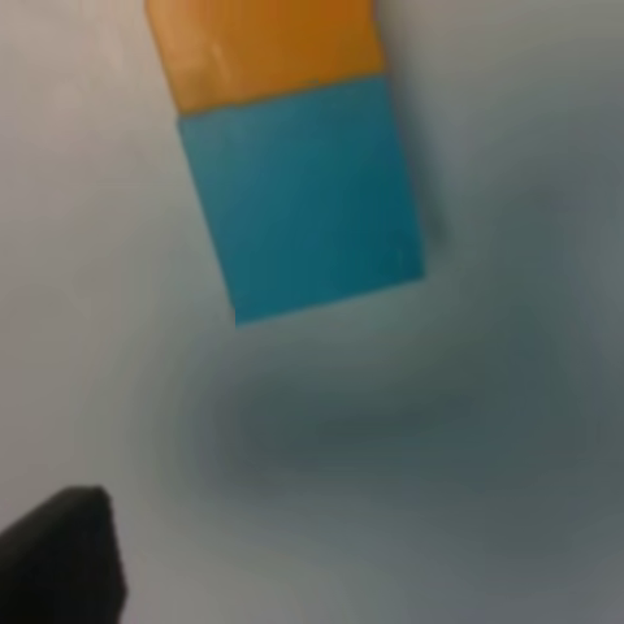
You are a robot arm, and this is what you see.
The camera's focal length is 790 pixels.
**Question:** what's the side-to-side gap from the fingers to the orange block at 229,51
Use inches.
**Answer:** Left 1.3 inches

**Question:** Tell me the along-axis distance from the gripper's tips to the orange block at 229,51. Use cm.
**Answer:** 6.3 centimetres

